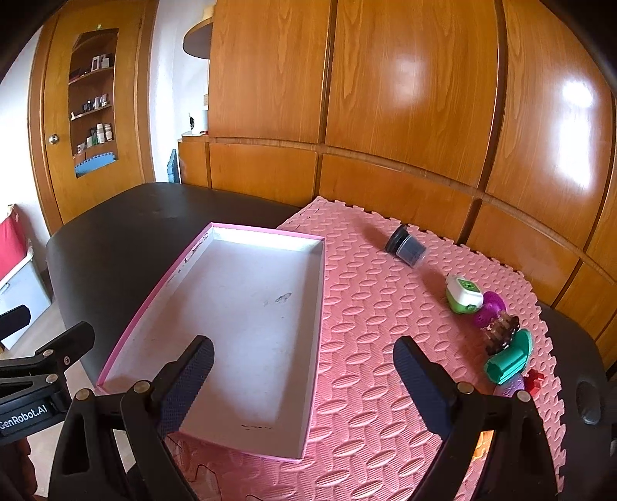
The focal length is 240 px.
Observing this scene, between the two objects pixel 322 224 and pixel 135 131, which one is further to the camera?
pixel 135 131

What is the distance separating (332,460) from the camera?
0.486 feet

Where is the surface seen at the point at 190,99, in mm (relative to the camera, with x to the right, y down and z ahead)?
(-705, -1063, 1076)

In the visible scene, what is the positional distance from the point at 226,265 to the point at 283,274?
0.269ft

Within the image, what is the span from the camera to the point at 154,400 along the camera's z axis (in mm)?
60

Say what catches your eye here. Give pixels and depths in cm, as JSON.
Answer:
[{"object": "mat", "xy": [378, 315], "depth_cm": 28.5}, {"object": "tray", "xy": [246, 308], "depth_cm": 26.9}, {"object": "toys", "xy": [497, 331], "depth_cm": 21.9}, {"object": "jar", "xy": [406, 246], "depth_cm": 35.5}]

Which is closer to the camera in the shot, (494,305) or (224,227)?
(494,305)

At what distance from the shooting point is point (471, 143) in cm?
34.5

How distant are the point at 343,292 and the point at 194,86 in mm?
1523

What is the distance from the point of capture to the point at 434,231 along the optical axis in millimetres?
489

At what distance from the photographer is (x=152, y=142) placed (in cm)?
141.4

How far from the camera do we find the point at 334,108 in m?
0.438

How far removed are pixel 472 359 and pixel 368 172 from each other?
1.406 feet

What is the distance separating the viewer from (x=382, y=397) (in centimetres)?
19.9

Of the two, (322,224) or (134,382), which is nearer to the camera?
(134,382)

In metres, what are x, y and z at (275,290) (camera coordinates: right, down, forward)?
(-0.035, 0.027, 0.298)

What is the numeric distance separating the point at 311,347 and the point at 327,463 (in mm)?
121

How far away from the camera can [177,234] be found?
453 mm
